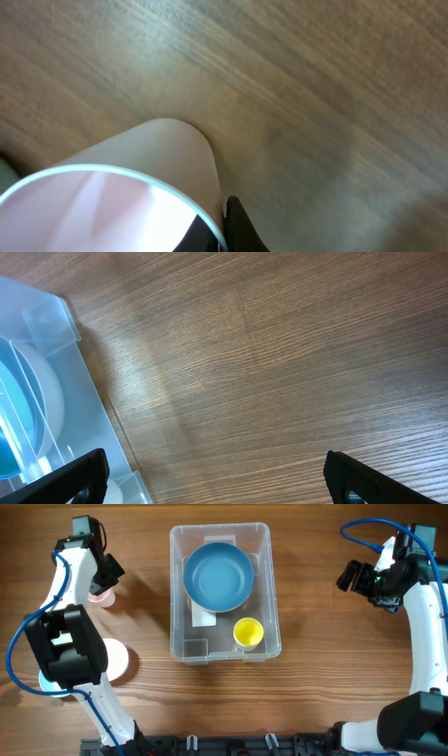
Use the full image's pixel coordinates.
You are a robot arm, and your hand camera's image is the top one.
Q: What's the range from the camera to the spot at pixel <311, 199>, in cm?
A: 16.3 cm
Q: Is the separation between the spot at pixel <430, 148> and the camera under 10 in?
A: Yes
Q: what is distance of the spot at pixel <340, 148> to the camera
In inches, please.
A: 6.1 in
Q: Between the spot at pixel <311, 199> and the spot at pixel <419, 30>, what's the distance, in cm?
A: 12.9 cm
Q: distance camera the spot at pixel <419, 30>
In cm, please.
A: 14.1 cm
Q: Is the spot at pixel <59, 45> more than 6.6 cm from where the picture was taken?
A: Yes
